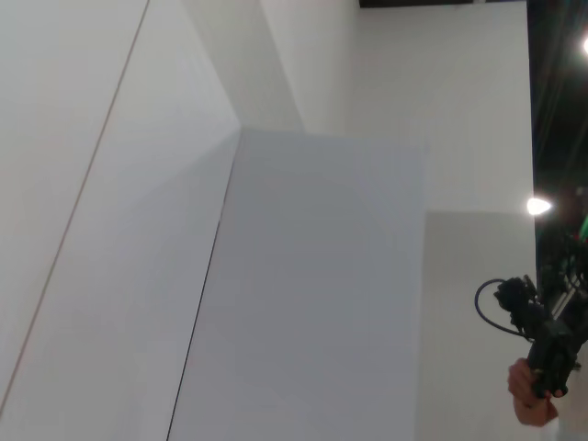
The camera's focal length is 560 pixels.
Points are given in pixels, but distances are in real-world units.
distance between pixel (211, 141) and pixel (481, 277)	4.1 feet.
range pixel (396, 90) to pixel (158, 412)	6.0 feet.
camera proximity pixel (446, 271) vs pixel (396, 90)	Pixel (446, 271).
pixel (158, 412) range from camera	2.9 feet.
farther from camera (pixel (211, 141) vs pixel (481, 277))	Pixel (481, 277).
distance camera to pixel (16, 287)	1.9 feet.
